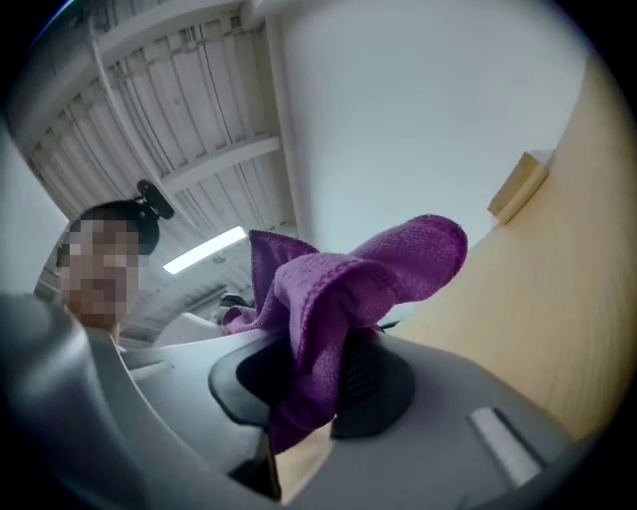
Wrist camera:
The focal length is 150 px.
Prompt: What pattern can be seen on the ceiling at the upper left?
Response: It has long parallel ridges running between the beams.

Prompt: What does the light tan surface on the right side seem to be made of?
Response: Wood or wood-look laminate

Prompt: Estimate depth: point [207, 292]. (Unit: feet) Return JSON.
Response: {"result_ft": 10.0}

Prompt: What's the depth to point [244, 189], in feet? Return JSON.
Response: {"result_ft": 6.2}

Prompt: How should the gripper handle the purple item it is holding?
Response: Keep a firm pinch on it and move it slowly so the loose ends don't snag on anything.

